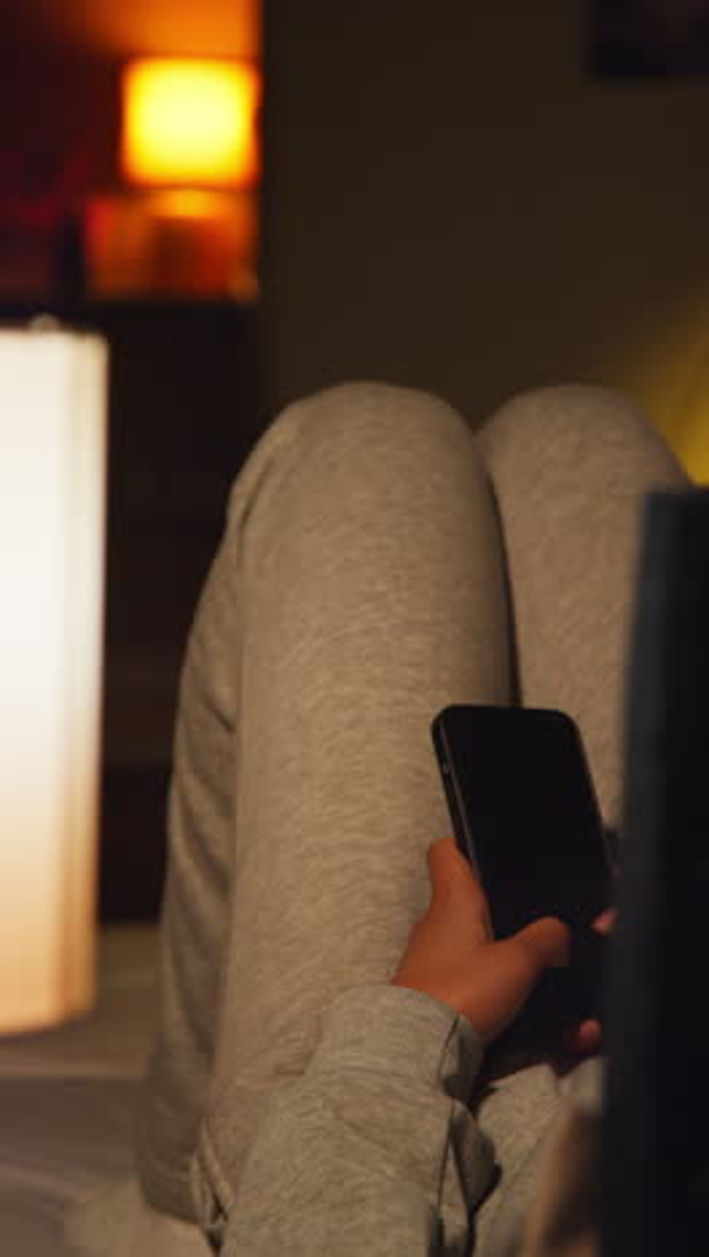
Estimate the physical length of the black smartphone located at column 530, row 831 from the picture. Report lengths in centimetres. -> 15 cm.
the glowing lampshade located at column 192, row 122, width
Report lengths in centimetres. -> 21 cm.
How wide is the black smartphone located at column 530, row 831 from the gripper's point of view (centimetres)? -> 6 cm.
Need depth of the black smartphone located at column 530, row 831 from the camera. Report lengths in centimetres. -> 128 cm.
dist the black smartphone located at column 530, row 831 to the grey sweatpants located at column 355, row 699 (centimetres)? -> 13 cm.
